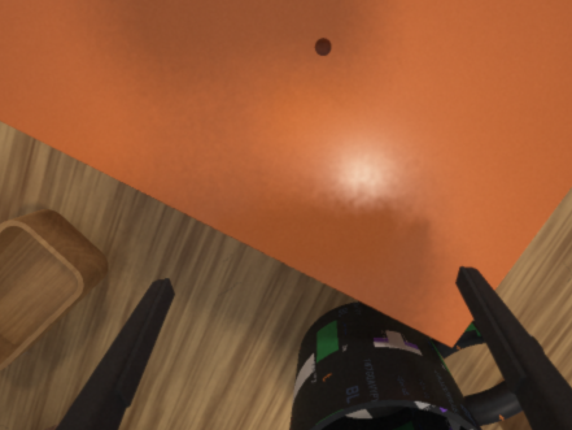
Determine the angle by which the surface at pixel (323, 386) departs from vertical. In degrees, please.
1

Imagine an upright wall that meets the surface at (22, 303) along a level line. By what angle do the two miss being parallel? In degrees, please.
90

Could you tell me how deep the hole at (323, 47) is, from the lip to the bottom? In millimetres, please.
5

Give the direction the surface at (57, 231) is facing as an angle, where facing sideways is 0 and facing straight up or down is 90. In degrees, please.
0

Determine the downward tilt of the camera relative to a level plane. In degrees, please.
73

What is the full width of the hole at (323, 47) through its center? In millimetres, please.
5

